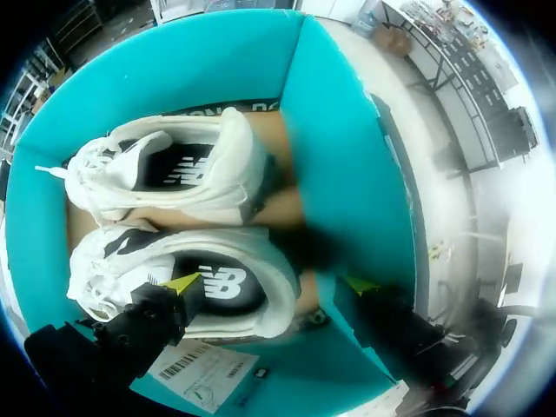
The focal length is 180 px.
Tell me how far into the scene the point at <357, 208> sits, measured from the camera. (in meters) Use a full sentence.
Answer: From the viewpoint of this photo, the point at <357, 208> is 0.100 m away.
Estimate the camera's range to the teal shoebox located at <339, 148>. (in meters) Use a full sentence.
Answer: Seen from the camera, the teal shoebox located at <339, 148> lies at a depth of 0.106 m.
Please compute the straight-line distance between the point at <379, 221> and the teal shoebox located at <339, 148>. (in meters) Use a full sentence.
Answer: The actual distance between the point at <379, 221> and the teal shoebox located at <339, 148> is close to 0.053 m.
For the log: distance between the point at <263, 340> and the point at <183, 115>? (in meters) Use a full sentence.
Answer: Measured in 3D, the distance from the point at <263, 340> to the point at <183, 115> is 0.280 m.
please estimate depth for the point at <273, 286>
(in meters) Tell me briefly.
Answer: The point at <273, 286> is at a depth of 0.106 m.
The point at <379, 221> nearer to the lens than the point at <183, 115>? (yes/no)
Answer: Yes.
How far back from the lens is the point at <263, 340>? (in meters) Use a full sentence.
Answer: Looking through the camera, the point at <263, 340> is about 0.159 m away.
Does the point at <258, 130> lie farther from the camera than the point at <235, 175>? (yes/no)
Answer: Yes.
